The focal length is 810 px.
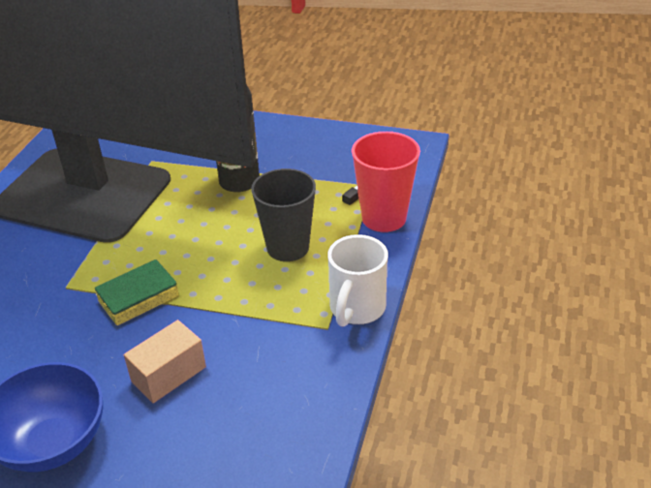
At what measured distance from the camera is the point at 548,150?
2.480m

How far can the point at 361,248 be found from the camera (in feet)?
3.132

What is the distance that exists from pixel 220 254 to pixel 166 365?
0.751ft

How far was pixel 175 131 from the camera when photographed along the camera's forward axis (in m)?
1.008

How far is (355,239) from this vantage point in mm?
946

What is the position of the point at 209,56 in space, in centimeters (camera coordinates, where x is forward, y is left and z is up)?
(91.8, 13.2, 21.4)

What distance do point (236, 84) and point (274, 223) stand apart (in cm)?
17.2

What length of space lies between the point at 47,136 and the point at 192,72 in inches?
17.67

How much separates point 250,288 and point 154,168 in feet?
0.963

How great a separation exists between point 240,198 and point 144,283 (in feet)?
0.726

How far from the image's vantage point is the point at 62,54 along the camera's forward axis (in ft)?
3.257

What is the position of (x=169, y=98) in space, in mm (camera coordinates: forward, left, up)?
(978, 190, 178)

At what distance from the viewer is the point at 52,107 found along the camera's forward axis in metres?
1.057

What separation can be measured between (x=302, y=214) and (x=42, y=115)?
0.390 metres

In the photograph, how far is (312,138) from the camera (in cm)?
125.3

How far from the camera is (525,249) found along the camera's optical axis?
7.017ft

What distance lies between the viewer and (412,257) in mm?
1039

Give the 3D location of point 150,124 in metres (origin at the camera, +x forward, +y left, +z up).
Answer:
(1.015, 0.221, 0.151)
